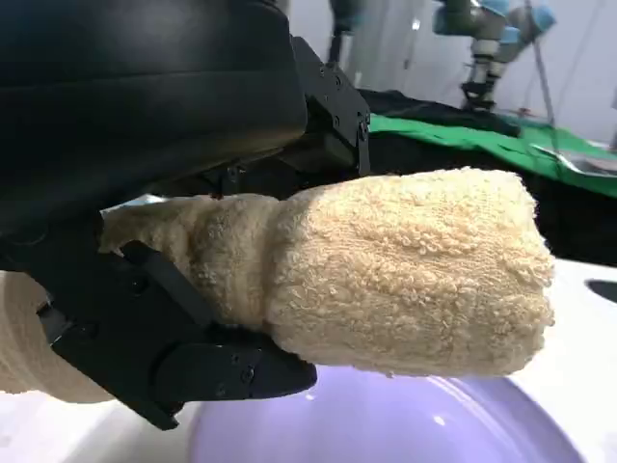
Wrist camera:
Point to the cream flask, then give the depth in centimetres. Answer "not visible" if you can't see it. not visible
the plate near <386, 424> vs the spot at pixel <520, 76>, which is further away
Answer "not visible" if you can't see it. The more distant is the spot at pixel <520, 76>.
